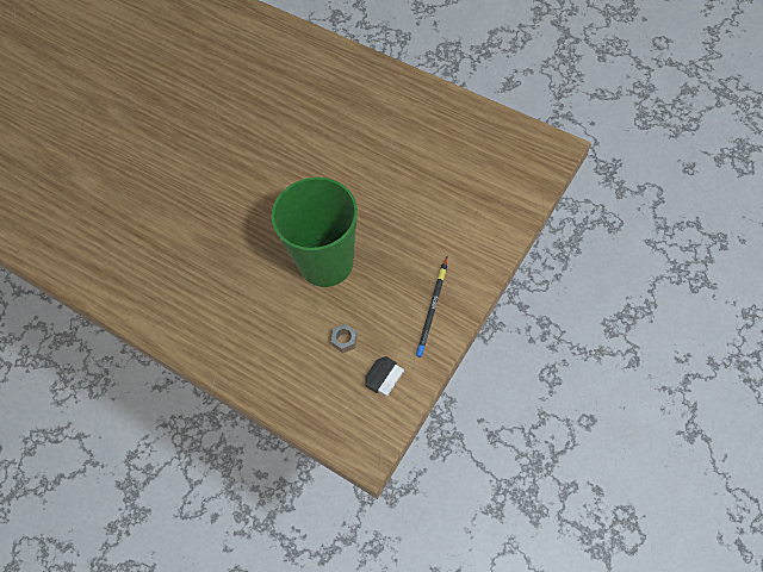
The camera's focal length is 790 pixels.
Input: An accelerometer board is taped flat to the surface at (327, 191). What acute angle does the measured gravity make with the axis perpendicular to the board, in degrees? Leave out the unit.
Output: 83
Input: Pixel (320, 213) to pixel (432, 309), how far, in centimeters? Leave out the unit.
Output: 16
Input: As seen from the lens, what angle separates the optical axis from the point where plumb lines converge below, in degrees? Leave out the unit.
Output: 27
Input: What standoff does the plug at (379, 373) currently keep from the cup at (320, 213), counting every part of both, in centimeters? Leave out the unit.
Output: 10
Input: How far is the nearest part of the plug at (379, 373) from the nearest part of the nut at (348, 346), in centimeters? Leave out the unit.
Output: 3
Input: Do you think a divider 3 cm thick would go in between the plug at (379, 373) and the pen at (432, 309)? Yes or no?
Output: No.
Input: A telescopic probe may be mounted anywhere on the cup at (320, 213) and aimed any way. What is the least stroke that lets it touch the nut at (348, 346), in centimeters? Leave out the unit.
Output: 5
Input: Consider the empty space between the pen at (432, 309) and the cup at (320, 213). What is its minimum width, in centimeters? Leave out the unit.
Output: 10
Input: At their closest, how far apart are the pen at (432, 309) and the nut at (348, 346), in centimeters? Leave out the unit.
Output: 7
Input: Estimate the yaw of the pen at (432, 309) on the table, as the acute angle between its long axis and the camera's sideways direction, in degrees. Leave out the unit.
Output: 74
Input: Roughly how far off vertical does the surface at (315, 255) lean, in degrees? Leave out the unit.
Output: 6
